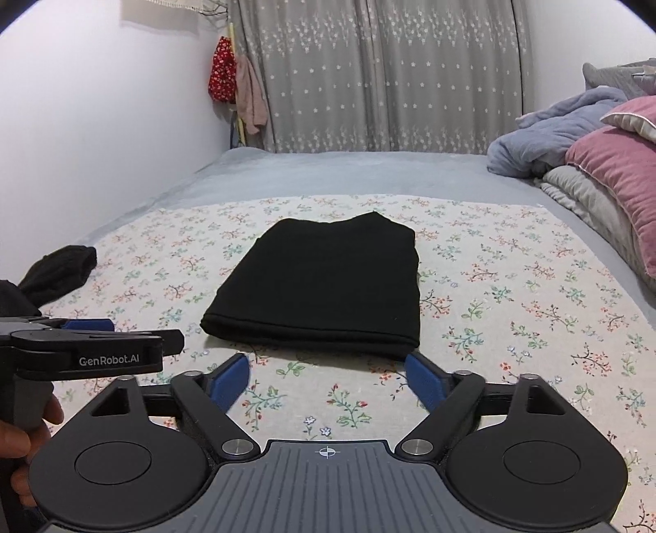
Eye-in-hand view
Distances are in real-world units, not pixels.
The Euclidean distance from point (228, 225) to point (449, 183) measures 64.8 centimetres.
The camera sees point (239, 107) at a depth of 215.3 centimetres.
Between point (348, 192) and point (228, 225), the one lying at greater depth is point (348, 192).
